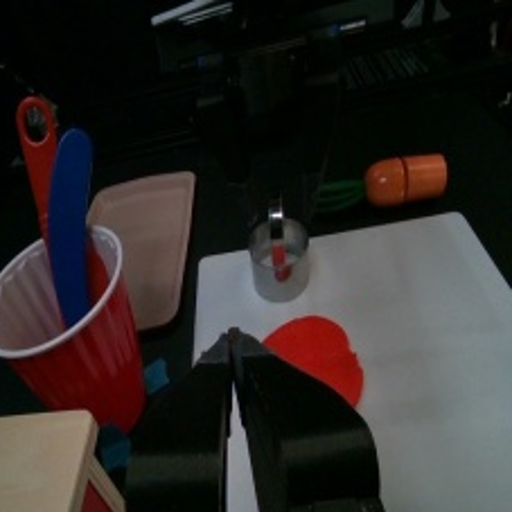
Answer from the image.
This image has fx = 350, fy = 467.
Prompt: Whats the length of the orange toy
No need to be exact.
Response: 79 mm

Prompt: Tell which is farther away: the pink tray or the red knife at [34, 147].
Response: the pink tray

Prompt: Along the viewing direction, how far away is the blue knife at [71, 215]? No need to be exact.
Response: 255 mm

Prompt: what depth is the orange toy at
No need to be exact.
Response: 361 mm

